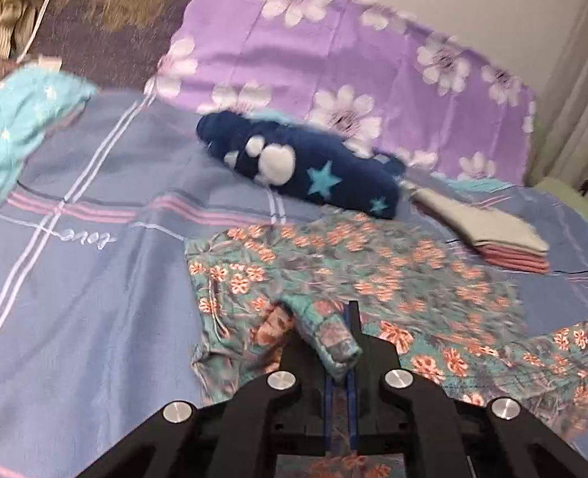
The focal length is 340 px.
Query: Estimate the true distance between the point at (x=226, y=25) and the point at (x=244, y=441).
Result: 109.8 cm
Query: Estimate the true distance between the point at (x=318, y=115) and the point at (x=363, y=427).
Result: 103.8 cm
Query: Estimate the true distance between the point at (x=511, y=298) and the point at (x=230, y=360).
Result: 42.5 cm
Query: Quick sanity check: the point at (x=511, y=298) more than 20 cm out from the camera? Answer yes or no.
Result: Yes
